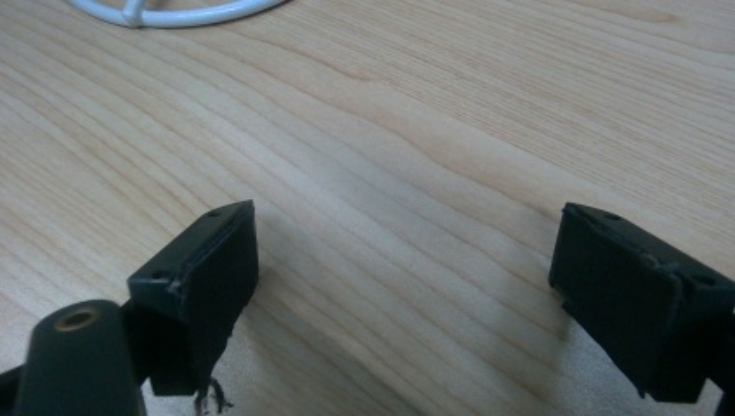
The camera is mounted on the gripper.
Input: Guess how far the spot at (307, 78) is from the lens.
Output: 14.6 cm
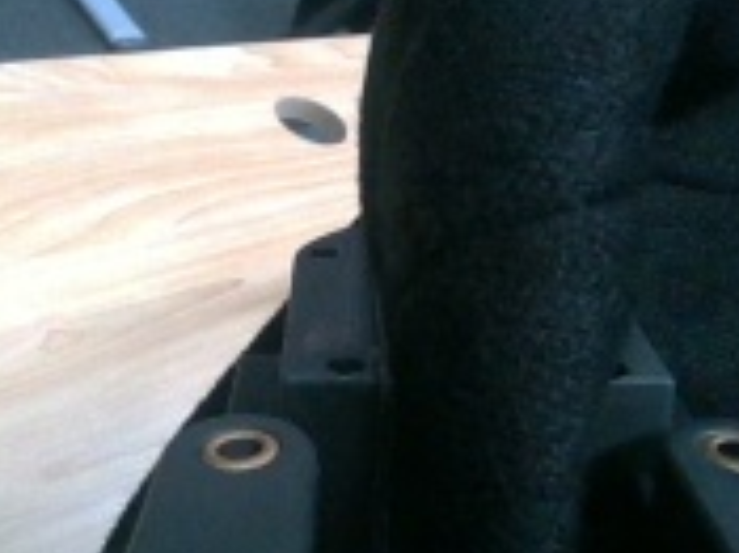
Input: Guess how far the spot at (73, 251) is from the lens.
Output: 42.6 cm
